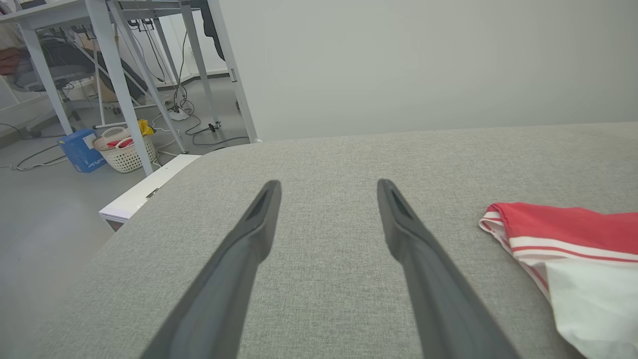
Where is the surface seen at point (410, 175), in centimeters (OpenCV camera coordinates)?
(12.0, 0.7, 31.4)

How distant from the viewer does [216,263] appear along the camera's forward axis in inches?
2.56

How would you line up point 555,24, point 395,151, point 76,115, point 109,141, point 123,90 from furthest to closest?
point 76,115
point 109,141
point 123,90
point 555,24
point 395,151

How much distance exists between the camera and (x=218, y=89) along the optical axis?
2479 mm

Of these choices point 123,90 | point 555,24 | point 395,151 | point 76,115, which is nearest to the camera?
point 395,151

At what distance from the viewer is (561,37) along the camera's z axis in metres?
0.489

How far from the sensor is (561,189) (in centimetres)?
25.7

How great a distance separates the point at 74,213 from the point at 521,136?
5.404 feet

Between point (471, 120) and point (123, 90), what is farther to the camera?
point (123, 90)

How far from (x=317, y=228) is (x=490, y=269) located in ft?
0.524

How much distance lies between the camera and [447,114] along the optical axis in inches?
24.72

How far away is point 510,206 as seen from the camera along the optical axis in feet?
0.741

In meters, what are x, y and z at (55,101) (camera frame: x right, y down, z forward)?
(-1.482, -0.385, 1.287)

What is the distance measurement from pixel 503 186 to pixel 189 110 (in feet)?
7.138

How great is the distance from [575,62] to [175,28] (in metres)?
2.998

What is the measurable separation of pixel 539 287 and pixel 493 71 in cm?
54.5

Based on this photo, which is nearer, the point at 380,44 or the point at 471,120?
the point at 380,44

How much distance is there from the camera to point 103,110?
2.185 metres

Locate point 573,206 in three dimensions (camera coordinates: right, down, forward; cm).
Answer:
(26.0, 3.8, 23.5)

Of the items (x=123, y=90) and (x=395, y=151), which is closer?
(x=395, y=151)

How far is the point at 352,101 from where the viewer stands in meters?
0.654

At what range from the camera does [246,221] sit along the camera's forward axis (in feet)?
0.265

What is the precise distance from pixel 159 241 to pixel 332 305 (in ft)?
0.737
